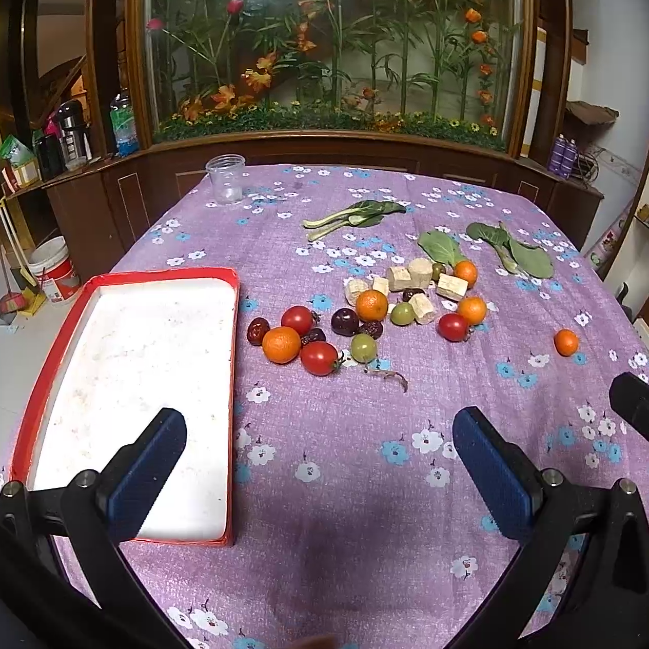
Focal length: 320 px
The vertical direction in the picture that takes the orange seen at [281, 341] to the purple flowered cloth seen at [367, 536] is down.
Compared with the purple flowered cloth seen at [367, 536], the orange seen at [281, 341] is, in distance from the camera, farther.
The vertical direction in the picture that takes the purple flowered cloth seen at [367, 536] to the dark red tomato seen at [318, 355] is up.
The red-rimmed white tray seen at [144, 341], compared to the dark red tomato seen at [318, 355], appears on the left side in the image.
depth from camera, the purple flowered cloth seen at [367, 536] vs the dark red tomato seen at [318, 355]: closer
